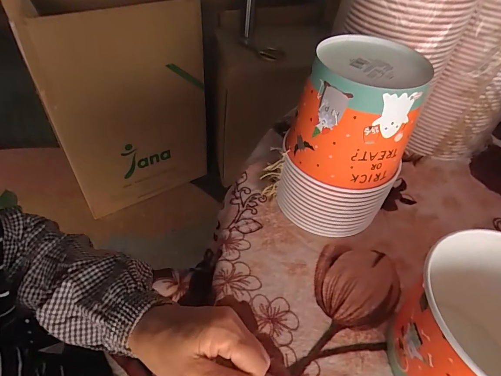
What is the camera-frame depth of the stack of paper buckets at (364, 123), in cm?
43.2
